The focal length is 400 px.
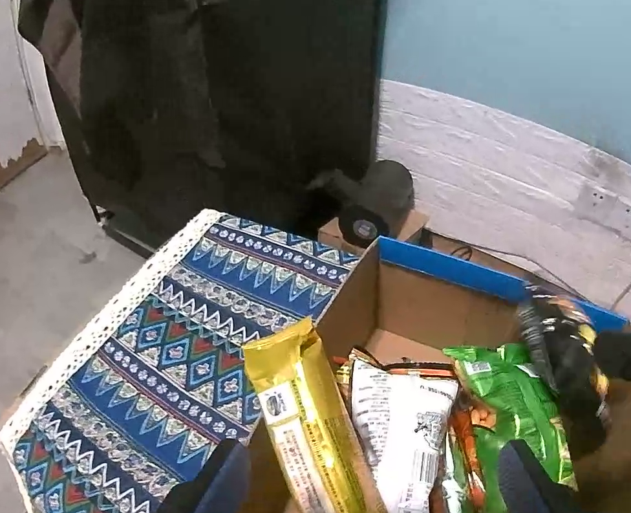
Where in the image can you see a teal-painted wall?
(600, 19)

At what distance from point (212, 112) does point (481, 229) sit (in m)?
0.702

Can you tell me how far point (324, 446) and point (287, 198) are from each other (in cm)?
65.1

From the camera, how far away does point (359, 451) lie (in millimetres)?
181

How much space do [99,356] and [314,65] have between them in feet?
1.871

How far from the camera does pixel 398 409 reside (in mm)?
209

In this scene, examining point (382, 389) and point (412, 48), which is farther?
point (412, 48)

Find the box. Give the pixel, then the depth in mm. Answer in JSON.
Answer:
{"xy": [439, 277], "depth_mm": 315}

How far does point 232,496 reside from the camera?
0.089 meters

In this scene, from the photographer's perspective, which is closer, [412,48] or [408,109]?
[412,48]

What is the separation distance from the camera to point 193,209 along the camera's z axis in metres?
0.683

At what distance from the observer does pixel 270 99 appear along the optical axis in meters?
0.616

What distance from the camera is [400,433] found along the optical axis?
0.196 m

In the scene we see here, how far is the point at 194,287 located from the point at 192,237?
3.40 inches

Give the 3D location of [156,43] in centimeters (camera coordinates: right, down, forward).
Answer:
(-23.1, -31.1, 47.6)

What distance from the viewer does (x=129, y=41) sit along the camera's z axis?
0.483 meters

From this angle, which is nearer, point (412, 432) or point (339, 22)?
point (412, 432)

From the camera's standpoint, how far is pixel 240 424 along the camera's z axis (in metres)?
0.326

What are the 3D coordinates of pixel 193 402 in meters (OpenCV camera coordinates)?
(-0.118, 0.130, 0.342)
